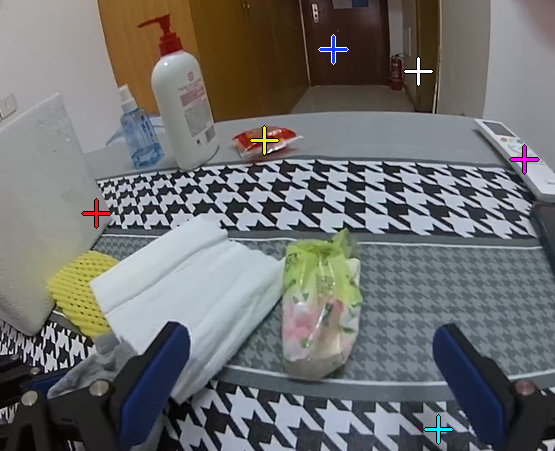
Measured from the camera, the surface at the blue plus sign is 314.5 centimeters away.
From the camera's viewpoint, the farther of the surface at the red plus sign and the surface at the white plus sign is the surface at the white plus sign.
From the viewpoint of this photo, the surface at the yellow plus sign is 32.5 centimeters away.
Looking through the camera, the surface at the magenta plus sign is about 22.7 centimeters away.
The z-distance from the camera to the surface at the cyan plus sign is 9.9 centimeters.
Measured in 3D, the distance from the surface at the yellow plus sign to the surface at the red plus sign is 20.6 centimeters.
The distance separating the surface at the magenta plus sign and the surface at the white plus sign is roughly 250.9 centimeters.
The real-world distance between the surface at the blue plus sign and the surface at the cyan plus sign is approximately 386.0 centimeters.
